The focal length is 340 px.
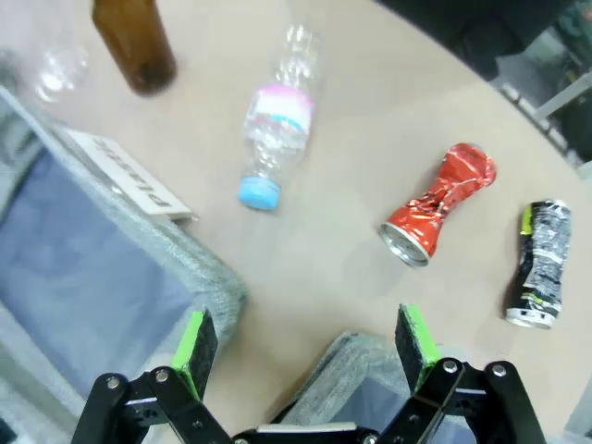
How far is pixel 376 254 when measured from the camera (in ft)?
0.986

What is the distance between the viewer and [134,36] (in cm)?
22.0

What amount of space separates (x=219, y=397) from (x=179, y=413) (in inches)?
8.57

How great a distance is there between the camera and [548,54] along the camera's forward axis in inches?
65.75

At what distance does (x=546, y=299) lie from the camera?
0.259 m

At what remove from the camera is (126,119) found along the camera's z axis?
29.9 centimetres

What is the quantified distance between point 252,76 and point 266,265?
191mm

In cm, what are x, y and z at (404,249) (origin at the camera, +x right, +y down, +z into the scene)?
(9.4, 1.8, 28.2)

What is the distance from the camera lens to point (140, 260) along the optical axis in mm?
272

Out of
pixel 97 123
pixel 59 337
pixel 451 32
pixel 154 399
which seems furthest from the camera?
pixel 451 32

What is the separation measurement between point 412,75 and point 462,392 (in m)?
0.348

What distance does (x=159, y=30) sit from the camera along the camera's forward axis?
0.241 metres

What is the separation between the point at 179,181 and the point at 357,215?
0.167 meters

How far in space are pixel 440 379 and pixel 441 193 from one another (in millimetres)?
213

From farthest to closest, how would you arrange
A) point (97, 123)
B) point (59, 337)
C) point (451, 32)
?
point (451, 32)
point (97, 123)
point (59, 337)

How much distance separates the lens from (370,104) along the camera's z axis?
12.80 inches

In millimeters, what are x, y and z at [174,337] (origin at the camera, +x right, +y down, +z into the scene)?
(-104, 92, 262)

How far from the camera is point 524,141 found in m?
0.342

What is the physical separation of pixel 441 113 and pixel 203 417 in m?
0.364

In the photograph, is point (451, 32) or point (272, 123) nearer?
point (272, 123)

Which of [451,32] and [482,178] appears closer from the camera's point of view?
[482,178]

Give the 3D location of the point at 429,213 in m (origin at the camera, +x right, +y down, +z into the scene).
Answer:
(0.111, -0.013, 0.265)

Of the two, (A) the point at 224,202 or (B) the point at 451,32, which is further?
(B) the point at 451,32
